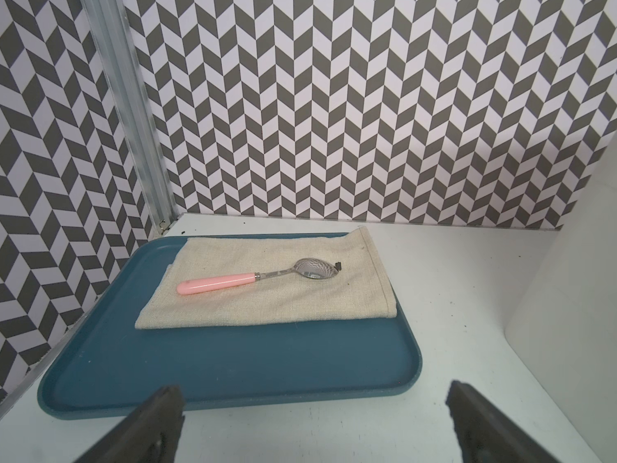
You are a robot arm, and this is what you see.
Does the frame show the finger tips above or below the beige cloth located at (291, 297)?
below
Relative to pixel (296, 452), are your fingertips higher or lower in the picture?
higher
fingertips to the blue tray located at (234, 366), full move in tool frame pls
left by 5.9 cm, down by 12.2 cm, forward by 10.6 cm
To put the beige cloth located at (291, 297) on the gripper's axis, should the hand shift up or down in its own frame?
down
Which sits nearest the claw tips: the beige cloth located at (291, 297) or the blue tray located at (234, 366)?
blue tray
